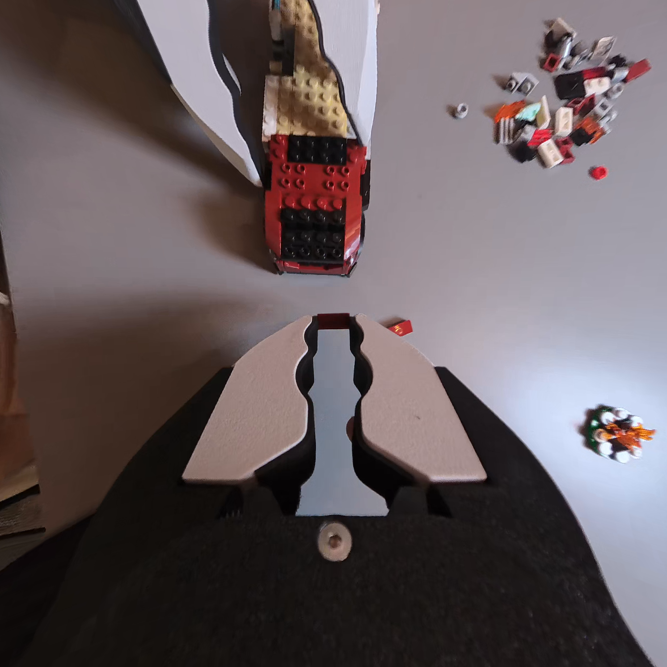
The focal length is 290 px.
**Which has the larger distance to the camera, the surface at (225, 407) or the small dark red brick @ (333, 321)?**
the small dark red brick @ (333, 321)

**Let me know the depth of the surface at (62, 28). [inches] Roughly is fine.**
7 inches

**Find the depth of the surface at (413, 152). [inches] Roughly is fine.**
8 inches

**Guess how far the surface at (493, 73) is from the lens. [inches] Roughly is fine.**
8 inches

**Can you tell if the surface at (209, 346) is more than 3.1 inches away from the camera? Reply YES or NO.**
YES

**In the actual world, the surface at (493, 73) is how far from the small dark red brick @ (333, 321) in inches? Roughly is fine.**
8 inches

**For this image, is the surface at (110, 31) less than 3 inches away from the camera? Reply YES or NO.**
NO

